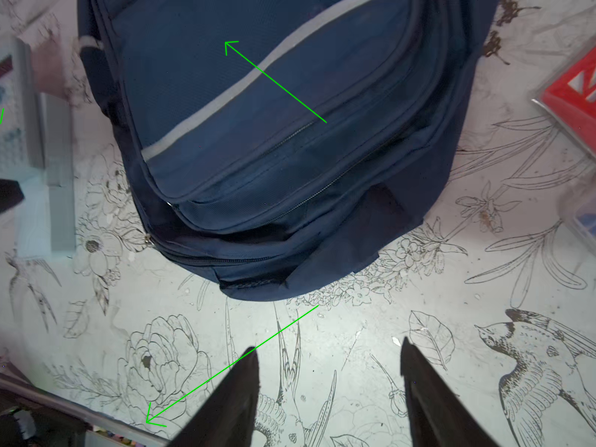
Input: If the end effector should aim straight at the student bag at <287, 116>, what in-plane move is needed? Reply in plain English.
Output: The planar move that aligns the end effector with the student bag at <287, 116> is 0.9 in to the left and 2.8 in up.
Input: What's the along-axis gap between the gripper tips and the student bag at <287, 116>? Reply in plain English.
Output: Moving straight along its axis, the tool tip reaches the level of the student bag at <287, 116> after 4.1 in.
